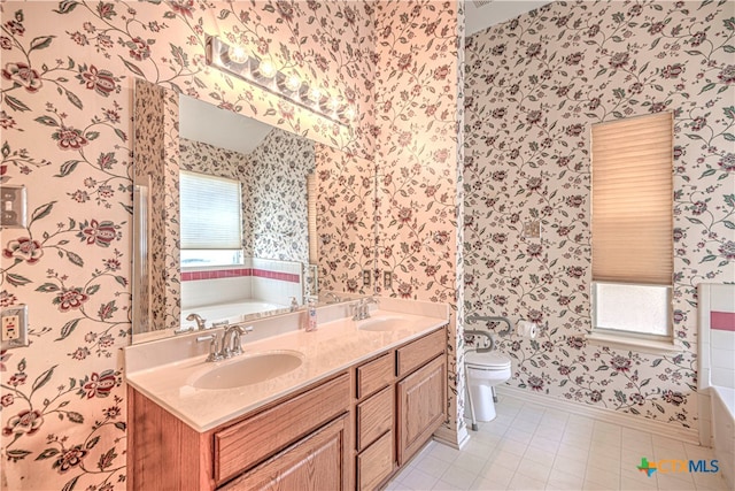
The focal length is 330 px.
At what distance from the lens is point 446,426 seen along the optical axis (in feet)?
6.96

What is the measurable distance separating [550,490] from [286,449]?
4.96 feet

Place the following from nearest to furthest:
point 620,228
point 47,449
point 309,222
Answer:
point 47,449
point 309,222
point 620,228

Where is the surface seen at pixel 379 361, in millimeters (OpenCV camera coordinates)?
(57, 545, 1527)

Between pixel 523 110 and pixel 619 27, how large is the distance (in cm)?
78

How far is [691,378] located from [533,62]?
2539mm

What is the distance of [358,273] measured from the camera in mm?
2338

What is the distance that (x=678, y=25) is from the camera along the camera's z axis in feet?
7.02

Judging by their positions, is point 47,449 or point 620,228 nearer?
point 47,449

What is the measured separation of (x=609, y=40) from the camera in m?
2.37

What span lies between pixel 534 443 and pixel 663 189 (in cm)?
191

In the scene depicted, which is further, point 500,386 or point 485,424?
point 500,386

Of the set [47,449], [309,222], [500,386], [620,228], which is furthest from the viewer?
[500,386]

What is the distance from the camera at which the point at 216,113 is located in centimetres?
147

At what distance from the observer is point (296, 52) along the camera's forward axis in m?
1.83

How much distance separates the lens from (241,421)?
953mm

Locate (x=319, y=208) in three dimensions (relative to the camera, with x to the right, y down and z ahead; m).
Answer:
(-0.30, -0.23, 2.06)

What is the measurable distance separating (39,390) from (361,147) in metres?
2.00

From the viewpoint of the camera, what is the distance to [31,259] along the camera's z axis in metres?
0.99

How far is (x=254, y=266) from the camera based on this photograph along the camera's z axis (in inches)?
65.4

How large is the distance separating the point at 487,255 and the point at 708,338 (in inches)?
57.5

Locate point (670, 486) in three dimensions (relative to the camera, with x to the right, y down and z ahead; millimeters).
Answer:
(1638, 1305, 1760)

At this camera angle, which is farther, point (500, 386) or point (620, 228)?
point (500, 386)
